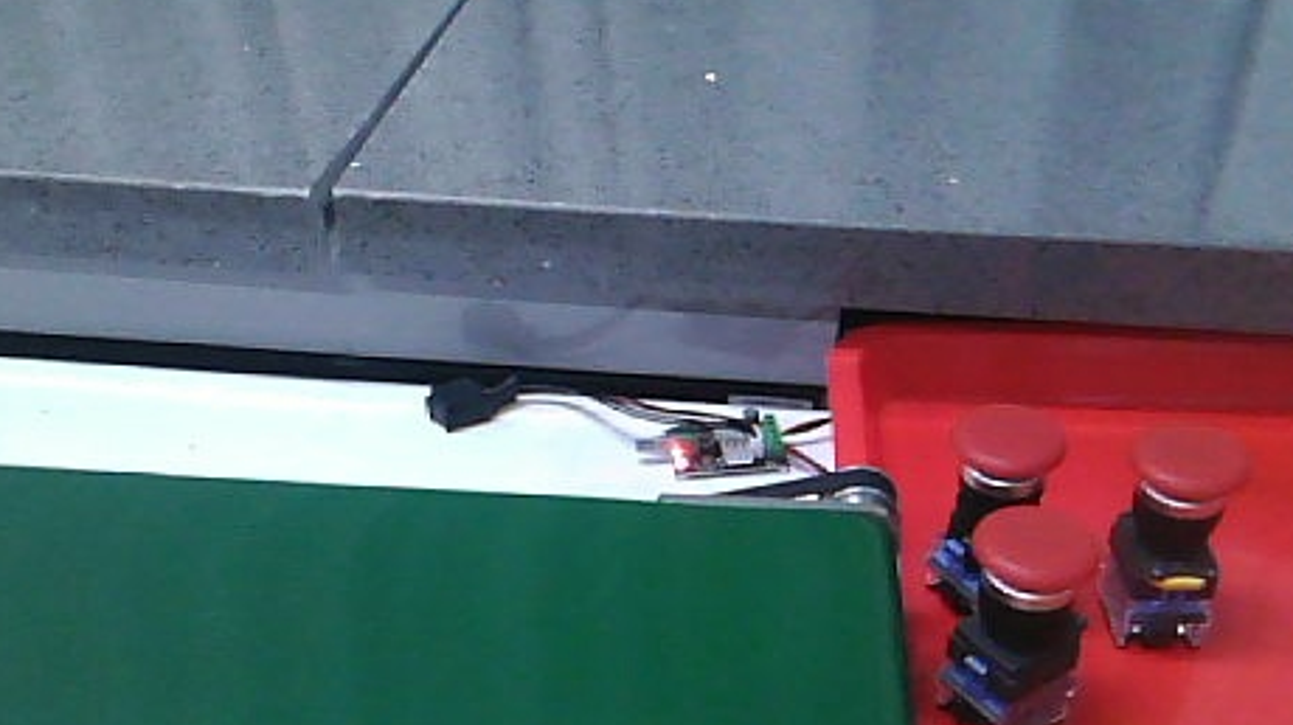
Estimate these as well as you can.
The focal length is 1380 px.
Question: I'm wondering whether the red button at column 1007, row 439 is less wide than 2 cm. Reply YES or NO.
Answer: NO

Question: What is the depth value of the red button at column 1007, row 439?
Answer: 46.4 cm

